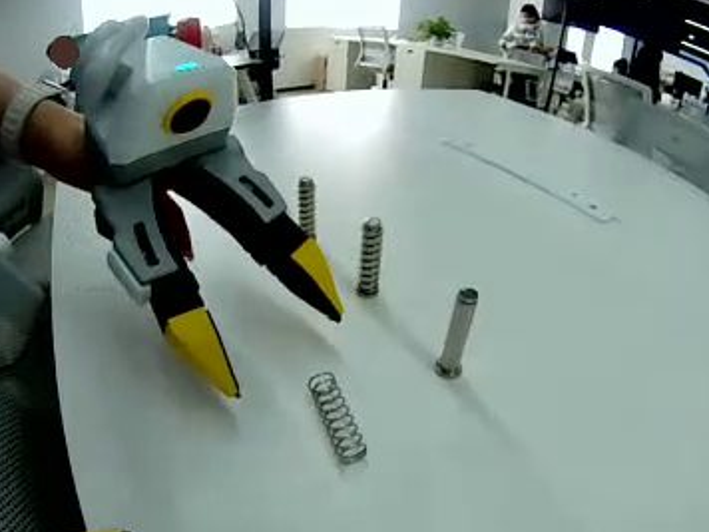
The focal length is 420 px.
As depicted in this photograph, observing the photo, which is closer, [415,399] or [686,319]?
[415,399]

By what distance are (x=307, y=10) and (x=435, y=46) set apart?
60.48 inches

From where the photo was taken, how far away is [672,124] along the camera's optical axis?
0.814 metres

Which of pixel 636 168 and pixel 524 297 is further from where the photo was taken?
pixel 636 168

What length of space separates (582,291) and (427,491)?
0.785 feet

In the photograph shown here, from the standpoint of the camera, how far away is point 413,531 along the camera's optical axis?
161 mm

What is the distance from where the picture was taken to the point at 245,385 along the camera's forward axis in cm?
23.0

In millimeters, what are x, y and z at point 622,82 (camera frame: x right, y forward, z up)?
(1092, 1392, 821)

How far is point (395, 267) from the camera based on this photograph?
0.339 m

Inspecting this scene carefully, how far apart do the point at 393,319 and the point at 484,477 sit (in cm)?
12.7

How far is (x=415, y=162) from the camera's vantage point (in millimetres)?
564

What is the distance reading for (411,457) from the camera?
19.6 cm

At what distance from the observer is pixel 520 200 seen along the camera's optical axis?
483 millimetres

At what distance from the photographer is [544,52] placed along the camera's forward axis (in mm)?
3354

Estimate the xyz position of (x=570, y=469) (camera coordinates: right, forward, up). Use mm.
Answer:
(119, 188, -105)

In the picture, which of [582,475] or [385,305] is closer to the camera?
[582,475]

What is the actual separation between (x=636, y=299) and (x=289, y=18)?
4.681 m
